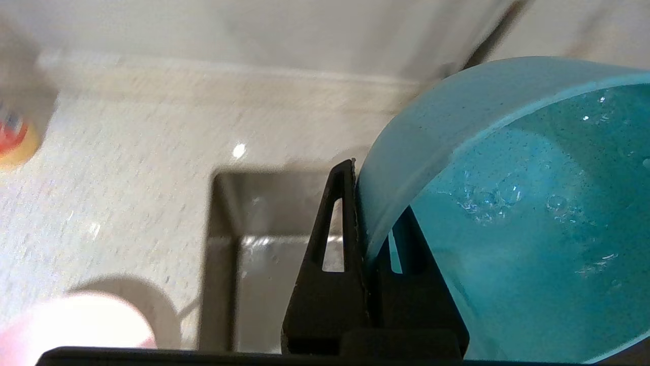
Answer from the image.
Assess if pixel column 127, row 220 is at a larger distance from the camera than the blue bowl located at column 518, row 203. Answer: Yes.
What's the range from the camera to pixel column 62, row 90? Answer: That's 14.6 in.
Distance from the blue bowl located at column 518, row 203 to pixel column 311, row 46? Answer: About 11.8 in, straight-line.
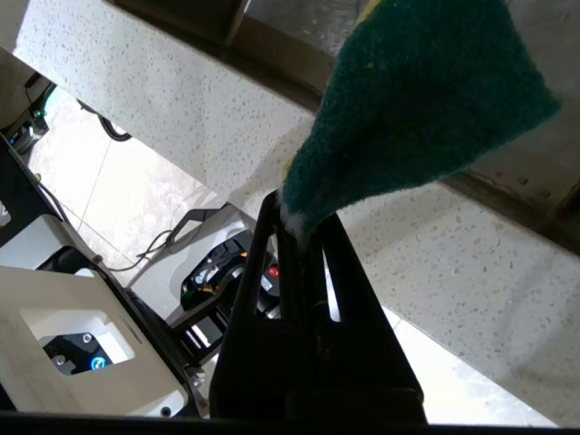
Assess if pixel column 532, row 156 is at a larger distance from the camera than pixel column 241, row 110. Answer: Yes.
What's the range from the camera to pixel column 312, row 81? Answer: That's 20.4 in.
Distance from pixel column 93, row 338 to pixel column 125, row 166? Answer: About 44.7 in, straight-line.
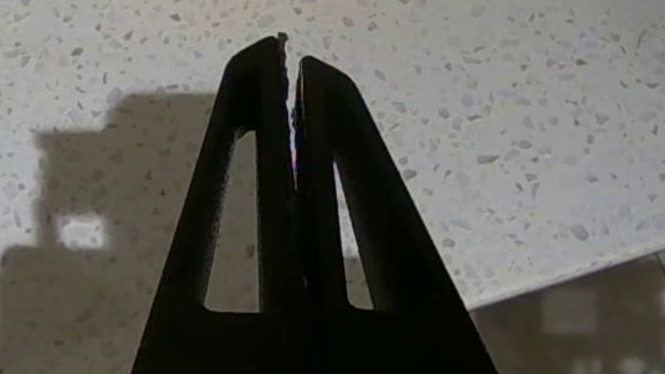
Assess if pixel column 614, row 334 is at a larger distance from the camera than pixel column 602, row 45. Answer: Yes.
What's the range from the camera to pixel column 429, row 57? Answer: That's 11.2 in.
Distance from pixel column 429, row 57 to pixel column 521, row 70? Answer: About 1.2 in, straight-line.
